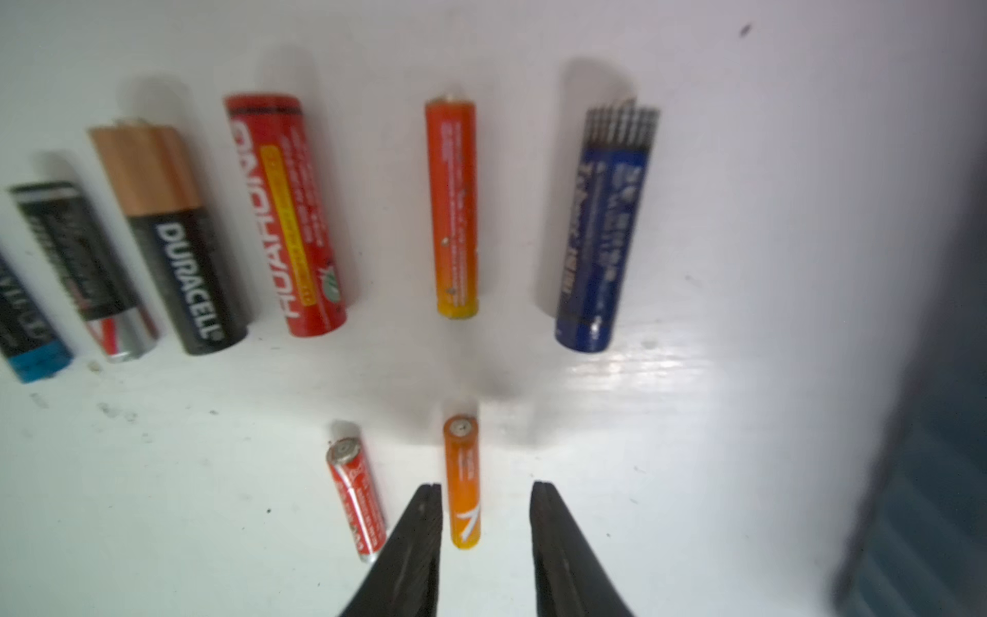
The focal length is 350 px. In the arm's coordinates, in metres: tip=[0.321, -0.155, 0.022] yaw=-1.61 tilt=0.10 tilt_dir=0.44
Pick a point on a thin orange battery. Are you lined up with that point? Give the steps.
Thin orange battery: pixel (462, 481)
Going straight down, the gripper lands at: (491, 457)
Gap right in the image: about -0.008 m
Gap up in the image: about 0.001 m
Image right, in the arm's axes = (cos(yaw), sin(yaw)) = (cos(-1.61), sin(-1.61)) = (-0.039, -0.999)
Image up, in the arm's axes = (-sin(yaw), cos(yaw)) = (0.999, -0.039)
Move = gap right * image right + gap up * image up = -0.008 * (-0.039, -0.999) + 0.001 * (0.999, -0.039) = (0.001, 0.008) m
Goal = tip + move = (0.321, -0.155) + (0.001, 0.008) = (0.322, -0.147) m
Distance to move = sqrt(0.001^2 + 0.008^2) = 0.008 m
Lined up (within 0.02 m)? 0.008 < 0.02, so yes
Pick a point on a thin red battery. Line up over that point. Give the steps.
Thin red battery: pixel (358, 500)
Going straight down, the gripper lands at: (491, 457)
Gap right in the image: about -0.041 m
Gap up in the image: about -0.010 m
Image right, in the arm's axes = (cos(yaw), sin(yaw)) = (cos(-1.61), sin(-1.61)) = (-0.039, -0.999)
Image up, in the arm's axes = (-sin(yaw), cos(yaw)) = (0.999, -0.039)
Move = gap right * image right + gap up * image up = -0.041 * (-0.039, -0.999) + (-0.010) * (0.999, -0.039) = (-0.008, 0.041) m
Goal = tip + move = (0.321, -0.155) + (-0.008, 0.041) = (0.313, -0.114) m
Distance to move = sqrt((-0.008)^2 + 0.041^2) = 0.042 m
Lined up to begin with (within 0.02 m)? 0.042 >= 0.02, so no
